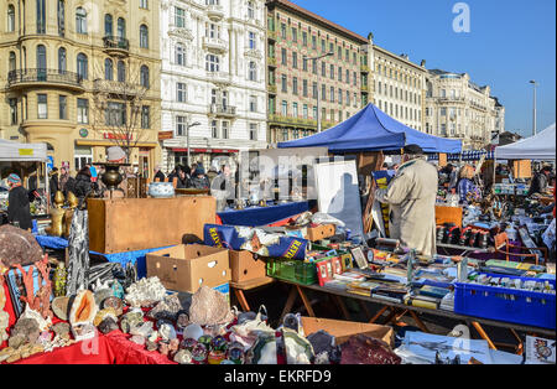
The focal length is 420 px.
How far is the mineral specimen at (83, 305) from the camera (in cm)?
297.1
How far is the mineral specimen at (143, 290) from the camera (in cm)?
349.4
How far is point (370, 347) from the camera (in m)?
2.311
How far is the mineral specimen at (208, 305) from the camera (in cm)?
304.5
